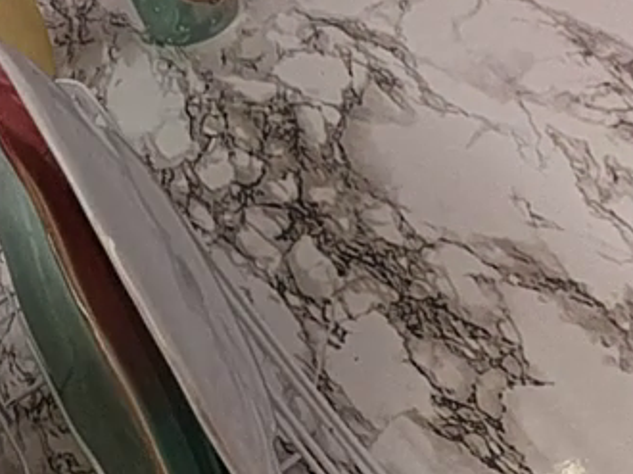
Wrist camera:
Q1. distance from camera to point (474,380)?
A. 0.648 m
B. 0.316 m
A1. B

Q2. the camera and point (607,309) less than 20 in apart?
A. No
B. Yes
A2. B

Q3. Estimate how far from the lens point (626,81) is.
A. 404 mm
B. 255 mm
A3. A

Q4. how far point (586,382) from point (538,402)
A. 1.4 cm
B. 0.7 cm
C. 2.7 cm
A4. C

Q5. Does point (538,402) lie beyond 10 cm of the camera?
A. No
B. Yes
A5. B

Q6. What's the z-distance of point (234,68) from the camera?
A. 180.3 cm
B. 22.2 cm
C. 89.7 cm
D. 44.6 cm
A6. D

